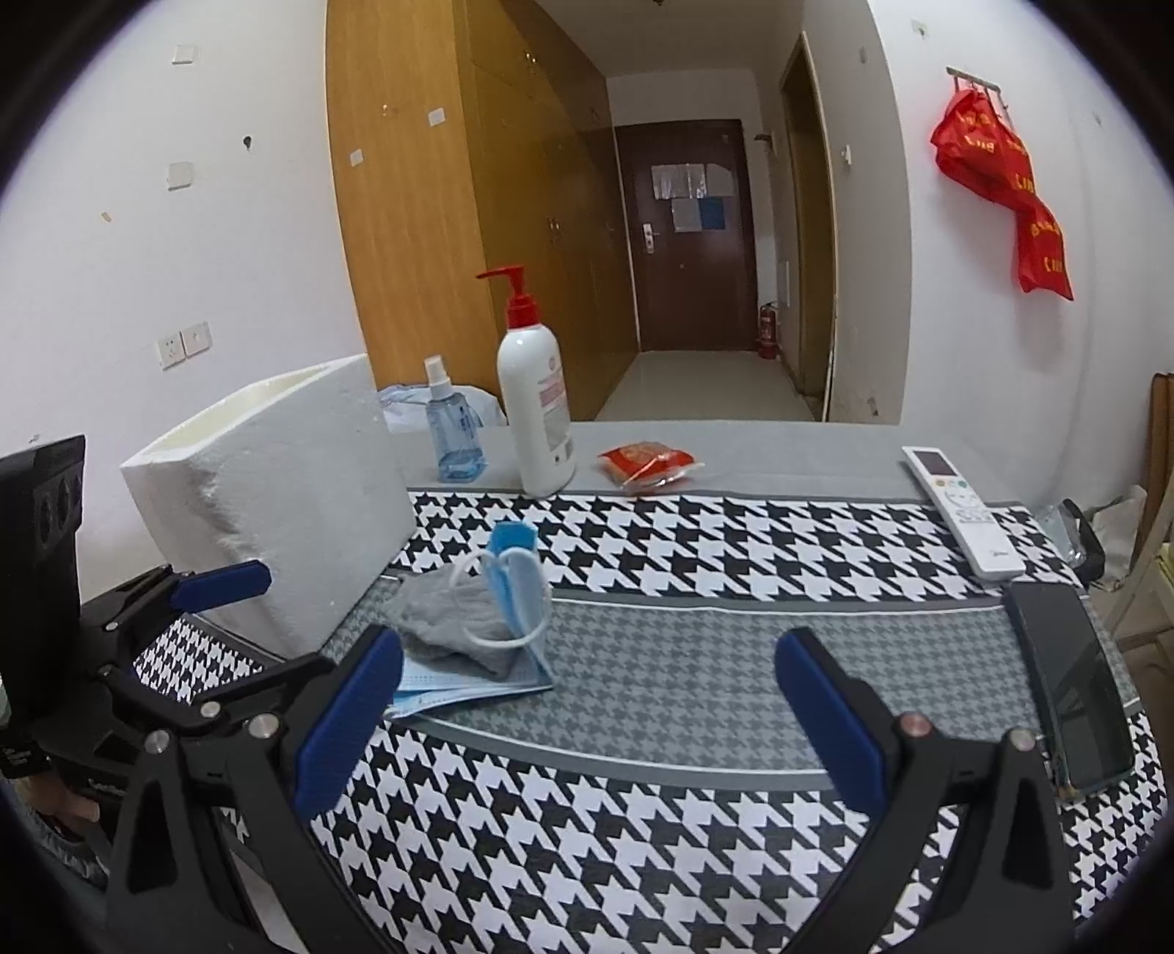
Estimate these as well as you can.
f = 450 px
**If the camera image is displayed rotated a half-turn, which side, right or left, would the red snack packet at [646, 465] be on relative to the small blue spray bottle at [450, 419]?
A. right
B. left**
B.

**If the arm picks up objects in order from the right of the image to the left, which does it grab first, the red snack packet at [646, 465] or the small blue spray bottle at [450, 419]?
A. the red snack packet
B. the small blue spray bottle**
A.

